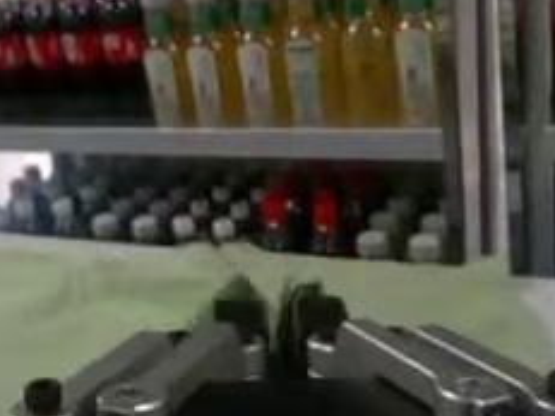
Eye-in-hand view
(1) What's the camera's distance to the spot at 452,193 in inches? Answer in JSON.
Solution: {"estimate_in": 34.3}
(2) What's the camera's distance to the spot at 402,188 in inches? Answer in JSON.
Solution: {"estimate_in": 46.0}
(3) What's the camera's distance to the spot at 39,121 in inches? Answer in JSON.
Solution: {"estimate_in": 47.2}
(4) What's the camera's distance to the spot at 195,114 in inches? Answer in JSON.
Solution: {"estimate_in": 43.0}
